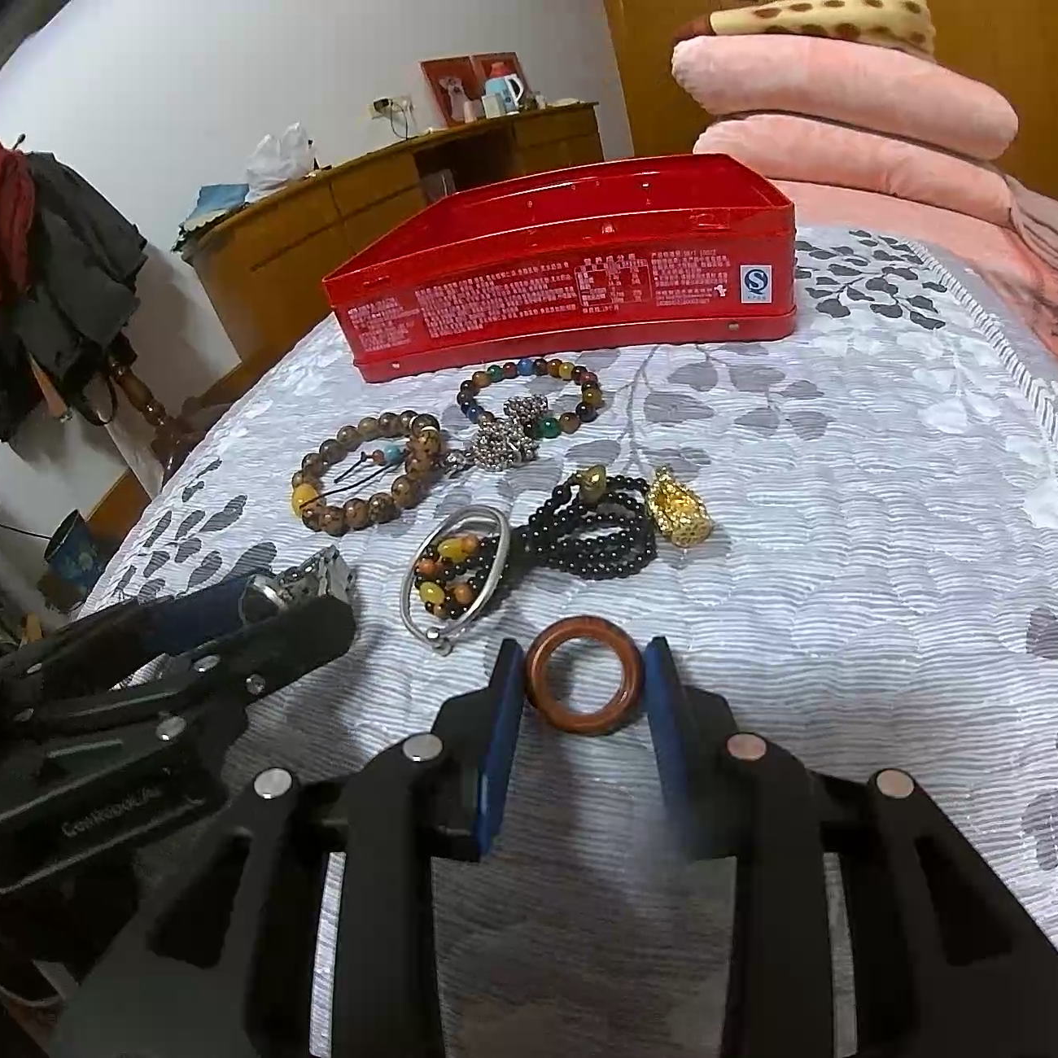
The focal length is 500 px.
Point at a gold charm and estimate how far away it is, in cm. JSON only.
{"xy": [679, 512], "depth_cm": 14.7}
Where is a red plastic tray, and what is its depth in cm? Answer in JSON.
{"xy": [679, 247], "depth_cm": 19.2}
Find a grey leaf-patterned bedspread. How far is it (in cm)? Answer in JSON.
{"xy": [937, 578], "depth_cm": 12.2}
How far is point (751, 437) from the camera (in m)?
0.174
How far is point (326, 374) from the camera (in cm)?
29.1
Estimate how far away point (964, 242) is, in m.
0.485
